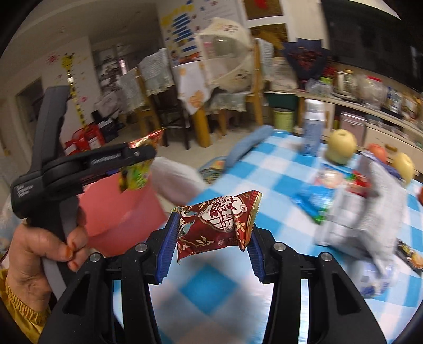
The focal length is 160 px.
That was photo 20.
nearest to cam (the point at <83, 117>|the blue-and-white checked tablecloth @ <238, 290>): the blue-and-white checked tablecloth @ <238, 290>
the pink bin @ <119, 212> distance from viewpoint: 0.38 m
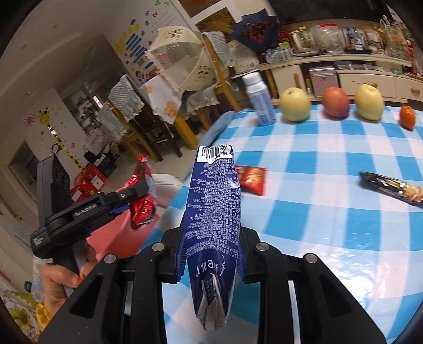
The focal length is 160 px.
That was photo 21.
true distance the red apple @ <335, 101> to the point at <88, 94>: 4.89 m
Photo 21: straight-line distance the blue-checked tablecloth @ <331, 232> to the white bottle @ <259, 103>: 0.32 m
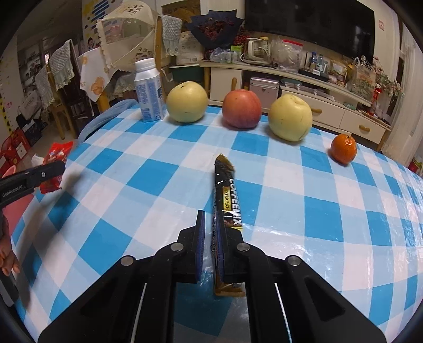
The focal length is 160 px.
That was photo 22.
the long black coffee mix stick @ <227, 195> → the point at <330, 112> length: 1.32 m
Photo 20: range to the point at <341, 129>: 0.93 m
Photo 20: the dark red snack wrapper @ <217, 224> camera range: 0.11 m
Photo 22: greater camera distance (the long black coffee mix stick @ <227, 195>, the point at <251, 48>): the point at <251, 48>
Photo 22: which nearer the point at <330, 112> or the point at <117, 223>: the point at <117, 223>
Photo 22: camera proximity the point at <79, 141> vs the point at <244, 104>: the point at <244, 104>
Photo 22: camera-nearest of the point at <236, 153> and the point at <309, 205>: the point at <309, 205>
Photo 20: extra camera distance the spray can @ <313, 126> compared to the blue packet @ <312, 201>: 0.08 m
